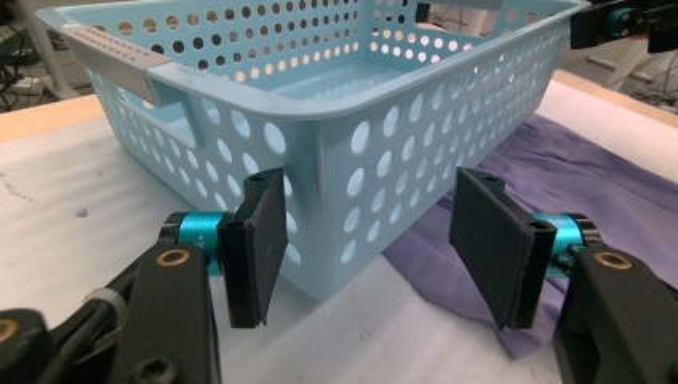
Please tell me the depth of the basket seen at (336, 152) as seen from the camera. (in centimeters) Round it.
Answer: 9
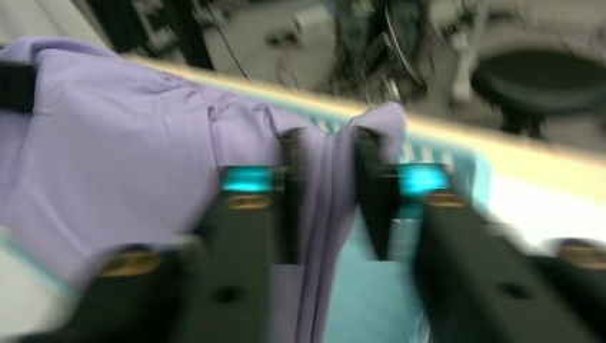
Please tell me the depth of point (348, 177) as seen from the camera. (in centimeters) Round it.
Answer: 10
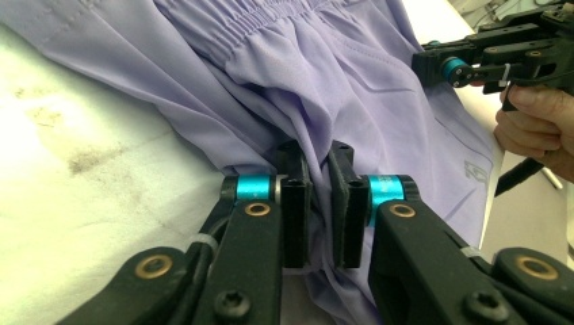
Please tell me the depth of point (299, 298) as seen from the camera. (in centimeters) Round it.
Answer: 9
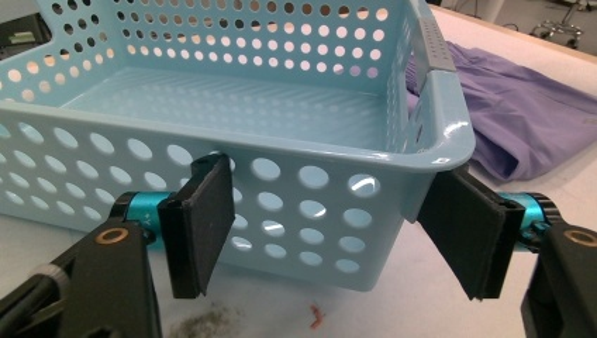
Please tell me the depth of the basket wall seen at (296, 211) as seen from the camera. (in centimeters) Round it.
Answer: 10
